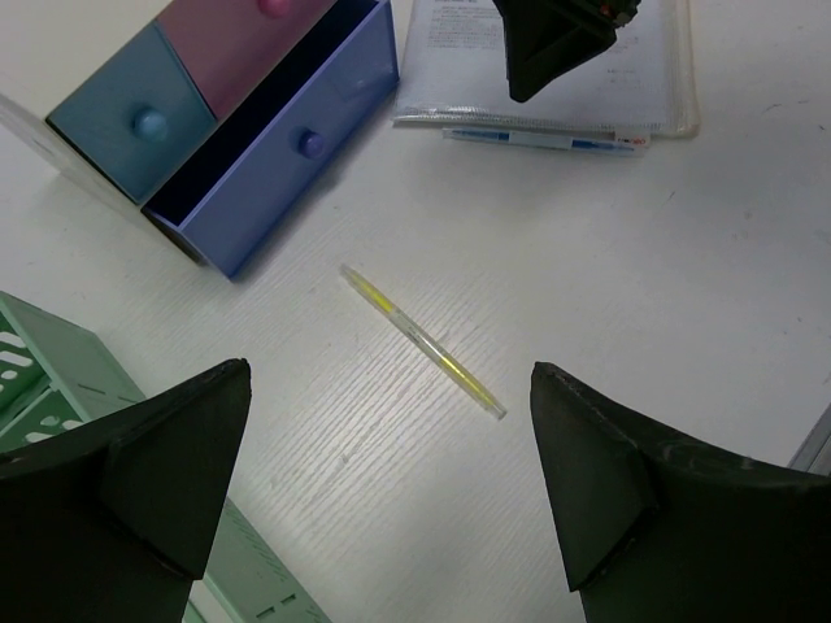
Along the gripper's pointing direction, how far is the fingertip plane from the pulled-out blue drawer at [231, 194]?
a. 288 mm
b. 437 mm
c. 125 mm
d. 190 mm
d

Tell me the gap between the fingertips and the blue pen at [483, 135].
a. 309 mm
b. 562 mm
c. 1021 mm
a

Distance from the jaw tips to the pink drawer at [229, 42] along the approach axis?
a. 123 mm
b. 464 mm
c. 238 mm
c

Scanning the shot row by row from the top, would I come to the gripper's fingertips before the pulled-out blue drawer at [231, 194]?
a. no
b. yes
a

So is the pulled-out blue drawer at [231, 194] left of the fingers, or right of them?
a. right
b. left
b

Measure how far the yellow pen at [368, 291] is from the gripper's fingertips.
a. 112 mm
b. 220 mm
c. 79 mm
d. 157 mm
b

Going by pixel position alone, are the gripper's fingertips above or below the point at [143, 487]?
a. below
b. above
b

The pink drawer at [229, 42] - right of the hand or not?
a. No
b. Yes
a

